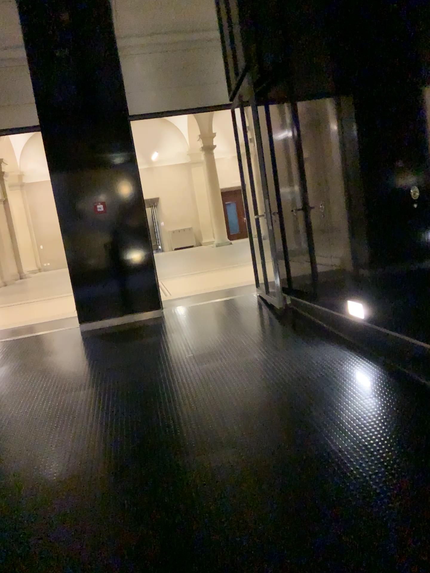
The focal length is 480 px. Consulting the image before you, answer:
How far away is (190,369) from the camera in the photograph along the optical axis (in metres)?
3.91

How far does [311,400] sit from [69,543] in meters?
1.67

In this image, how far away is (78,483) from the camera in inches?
102

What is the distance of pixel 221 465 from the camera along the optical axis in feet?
8.40

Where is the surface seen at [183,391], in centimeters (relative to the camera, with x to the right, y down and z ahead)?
(-23, 83, 354)

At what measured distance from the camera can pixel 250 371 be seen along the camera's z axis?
3.69 meters

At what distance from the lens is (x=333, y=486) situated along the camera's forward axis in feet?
7.34

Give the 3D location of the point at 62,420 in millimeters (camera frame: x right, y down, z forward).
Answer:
(-1052, 978, 3314)

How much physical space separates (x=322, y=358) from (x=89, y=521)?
2176 millimetres

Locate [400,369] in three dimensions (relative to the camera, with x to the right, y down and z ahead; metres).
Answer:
(1.36, 0.65, 3.48)

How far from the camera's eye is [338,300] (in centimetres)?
407

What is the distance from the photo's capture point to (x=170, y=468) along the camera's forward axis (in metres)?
2.59

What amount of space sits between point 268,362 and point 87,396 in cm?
144

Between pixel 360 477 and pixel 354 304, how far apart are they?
1.91 metres

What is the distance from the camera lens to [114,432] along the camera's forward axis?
3.11 metres

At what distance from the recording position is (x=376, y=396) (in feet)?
10.3
